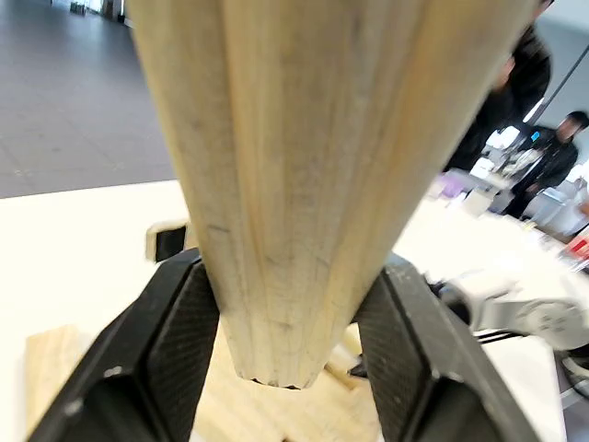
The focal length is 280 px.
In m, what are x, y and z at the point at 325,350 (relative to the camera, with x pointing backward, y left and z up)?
(-0.096, -0.011, -0.040)

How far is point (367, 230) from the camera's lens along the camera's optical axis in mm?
55

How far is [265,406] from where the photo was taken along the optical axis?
0.24m

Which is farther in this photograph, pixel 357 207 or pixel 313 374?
pixel 313 374

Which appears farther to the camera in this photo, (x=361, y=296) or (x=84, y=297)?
(x=84, y=297)

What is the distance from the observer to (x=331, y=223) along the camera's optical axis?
53 millimetres

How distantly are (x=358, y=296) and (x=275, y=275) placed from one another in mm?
23

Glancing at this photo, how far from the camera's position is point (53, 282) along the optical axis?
0.29 metres

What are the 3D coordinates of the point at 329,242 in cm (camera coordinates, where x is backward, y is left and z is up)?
(-5.6, -0.7, -0.1)

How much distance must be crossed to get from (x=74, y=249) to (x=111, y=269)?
5.4 centimetres

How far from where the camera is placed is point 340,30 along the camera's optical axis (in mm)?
32

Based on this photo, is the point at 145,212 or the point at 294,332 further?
the point at 145,212

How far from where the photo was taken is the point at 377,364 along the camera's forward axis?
0.07 metres

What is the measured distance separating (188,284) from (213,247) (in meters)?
0.01

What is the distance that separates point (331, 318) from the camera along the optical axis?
0.08 m

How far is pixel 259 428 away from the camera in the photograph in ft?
0.74

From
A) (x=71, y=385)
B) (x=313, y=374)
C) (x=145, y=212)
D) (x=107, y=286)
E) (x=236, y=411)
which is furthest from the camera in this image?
(x=145, y=212)

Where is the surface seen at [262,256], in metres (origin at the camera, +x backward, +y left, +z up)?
(-0.060, 0.007, -0.005)

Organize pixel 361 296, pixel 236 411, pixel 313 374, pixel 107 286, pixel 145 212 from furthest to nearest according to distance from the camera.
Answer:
pixel 145 212, pixel 107 286, pixel 236 411, pixel 313 374, pixel 361 296

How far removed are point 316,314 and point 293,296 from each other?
0.01 metres

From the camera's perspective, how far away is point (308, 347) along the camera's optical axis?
0.09 metres

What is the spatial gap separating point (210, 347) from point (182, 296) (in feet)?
0.07

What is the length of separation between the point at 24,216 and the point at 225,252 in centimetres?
43.0
